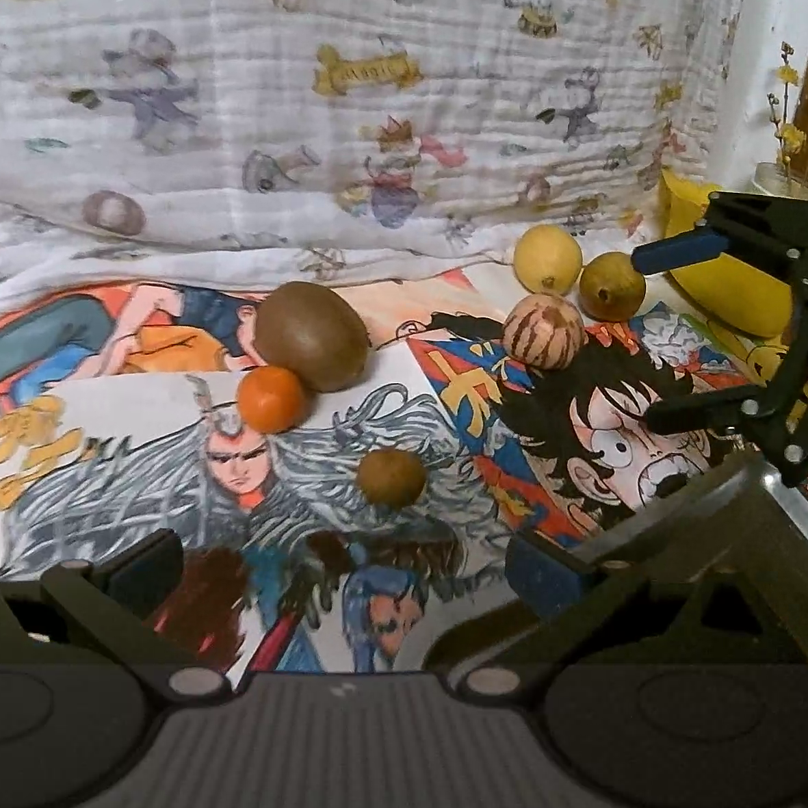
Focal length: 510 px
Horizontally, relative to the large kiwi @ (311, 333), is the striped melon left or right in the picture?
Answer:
right
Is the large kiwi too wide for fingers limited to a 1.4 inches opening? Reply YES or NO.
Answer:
YES
